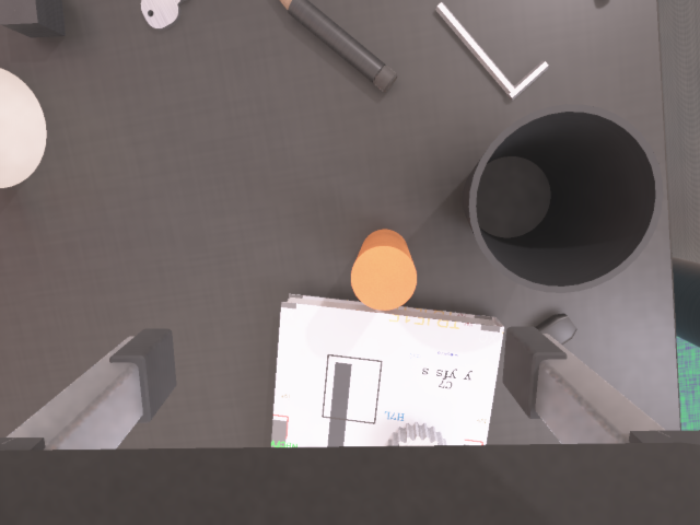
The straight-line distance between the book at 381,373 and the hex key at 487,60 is 20 centimeters.
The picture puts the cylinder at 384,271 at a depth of 21 centimeters.
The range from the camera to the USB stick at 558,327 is 29 centimeters.
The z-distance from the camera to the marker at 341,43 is 27 centimeters.
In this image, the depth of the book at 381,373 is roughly 29 centimeters.
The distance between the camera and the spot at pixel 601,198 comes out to 23 centimeters.
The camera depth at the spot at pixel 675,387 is 30 centimeters.
